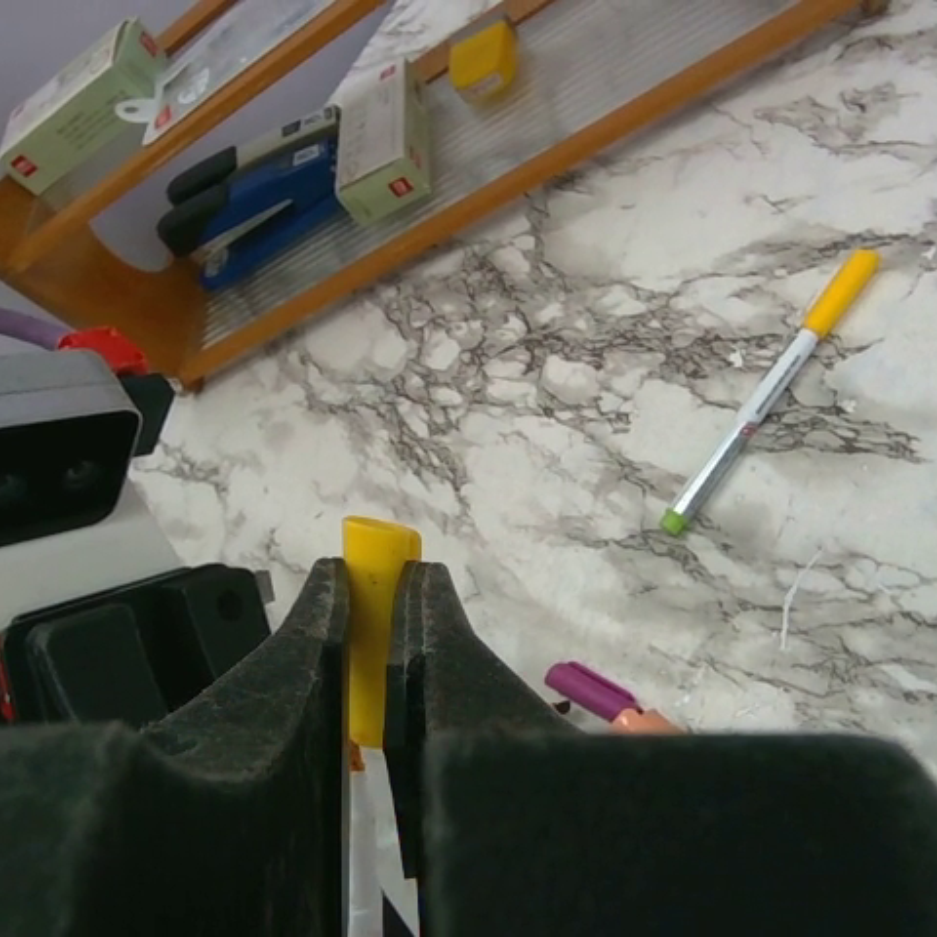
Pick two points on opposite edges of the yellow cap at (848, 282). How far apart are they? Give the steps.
Physical size ≈ 4.3 cm
Edge pixels: (812, 331), (873, 250)
Apparent size = √((873 − 812)² + (331 − 250)²) = 101 px
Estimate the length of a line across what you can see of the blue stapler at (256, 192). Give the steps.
Physical size ≈ 7.0 cm
Edge pixels: (234, 159), (290, 242)
Apparent size = √((290 − 234)² + (242 − 159)²) = 100 px
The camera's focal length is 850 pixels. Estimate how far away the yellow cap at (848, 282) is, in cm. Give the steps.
Depth = focal length × physical size / apparent size = 850 × 4.3 / 101 = 36.2 cm
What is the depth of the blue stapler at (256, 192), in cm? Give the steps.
Depth = focal length × physical size / apparent size = 850 × 7.0 / 100 = 59.5 cm
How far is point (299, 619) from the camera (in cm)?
11.1
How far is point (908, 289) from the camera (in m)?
0.35
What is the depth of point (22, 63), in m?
0.60
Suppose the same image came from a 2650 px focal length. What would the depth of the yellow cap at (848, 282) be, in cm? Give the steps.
Depth = focal length × physical size / apparent size = 2650 × 4.3 / 101 = 112.8 cm
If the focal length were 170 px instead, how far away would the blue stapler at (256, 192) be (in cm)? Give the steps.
Depth = focal length × physical size / apparent size = 170 × 7.0 / 100 = 11.9 cm
